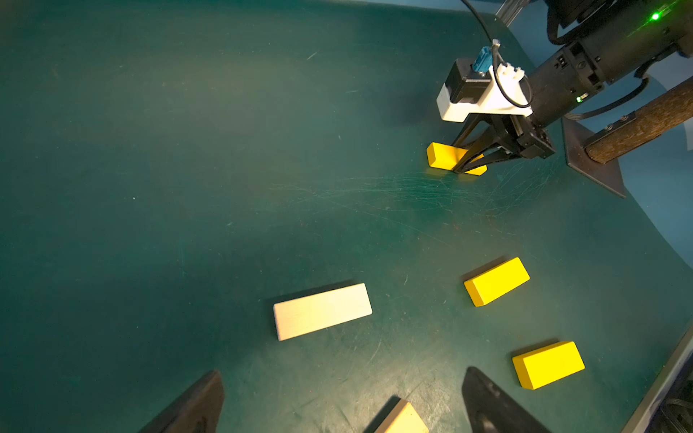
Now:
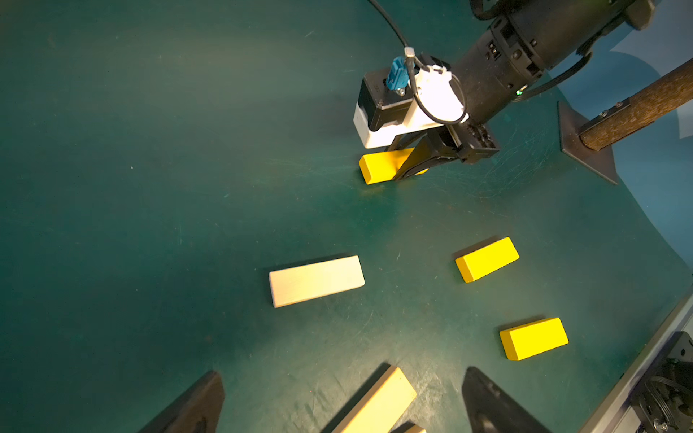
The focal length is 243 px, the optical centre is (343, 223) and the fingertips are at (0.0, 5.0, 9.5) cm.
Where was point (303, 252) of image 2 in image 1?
[308, 280]
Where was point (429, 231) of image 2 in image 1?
[436, 253]
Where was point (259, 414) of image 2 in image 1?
out of view
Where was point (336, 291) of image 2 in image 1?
[342, 321]
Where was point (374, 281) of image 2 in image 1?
[381, 308]
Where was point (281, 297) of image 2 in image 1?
[286, 330]
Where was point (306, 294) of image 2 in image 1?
[312, 326]
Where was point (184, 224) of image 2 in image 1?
[186, 255]
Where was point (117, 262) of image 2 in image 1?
[117, 297]
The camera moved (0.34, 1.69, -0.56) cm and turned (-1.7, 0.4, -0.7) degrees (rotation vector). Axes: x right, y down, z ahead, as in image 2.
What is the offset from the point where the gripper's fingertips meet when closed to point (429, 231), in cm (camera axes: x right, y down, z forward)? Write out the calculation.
In image 1: (436, 253)
Lens distortion: small, but non-square pixels can throw off triangulation
Depth ≈ 28.9 cm
Right of the camera ≈ 10.3 cm
Down from the camera ≈ 0.8 cm
From the fingertips = (right, down, depth) - fingertips = (10.3, 0.8, 28.9) - (0.0, 5.0, 9.5) = (10.3, -4.2, 19.4) cm
Would the fingertips close on that exact spot? no
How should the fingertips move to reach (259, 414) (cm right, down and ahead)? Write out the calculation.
In image 1: out of view, so can't triangulate
Depth ≈ 18.9 cm
Right of the camera ≈ -6.6 cm
Down from the camera ≈ 13.9 cm
From the fingertips = (right, down, depth) - fingertips = (-6.6, 13.9, 18.9) - (0.0, 5.0, 9.5) = (-6.6, 8.9, 9.4) cm
Would the fingertips close on that exact spot? no
